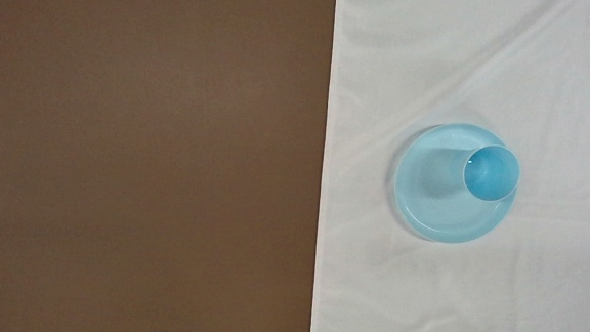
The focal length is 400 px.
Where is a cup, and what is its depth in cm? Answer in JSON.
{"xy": [491, 171], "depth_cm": 57.8}
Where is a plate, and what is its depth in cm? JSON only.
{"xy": [429, 199], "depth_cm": 62.1}
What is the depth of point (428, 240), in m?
0.635
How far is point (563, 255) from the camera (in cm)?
63.2
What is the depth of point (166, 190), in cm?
64.2
